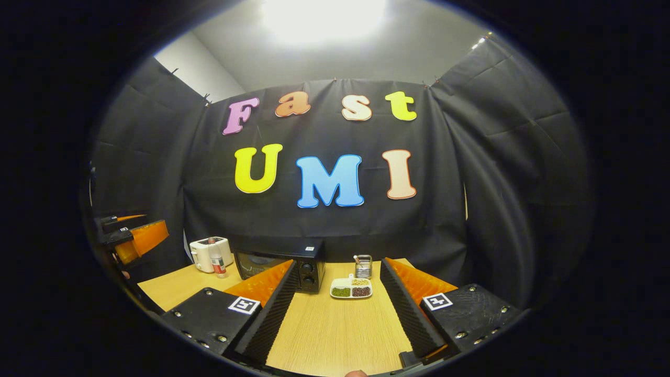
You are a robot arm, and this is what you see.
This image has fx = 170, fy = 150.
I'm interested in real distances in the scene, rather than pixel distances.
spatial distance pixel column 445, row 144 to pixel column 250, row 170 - 1.23 metres
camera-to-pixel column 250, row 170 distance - 0.90 metres
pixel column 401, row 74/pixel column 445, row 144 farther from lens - pixel column 401, row 74
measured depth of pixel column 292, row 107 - 0.95 metres
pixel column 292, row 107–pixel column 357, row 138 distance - 0.50 metres
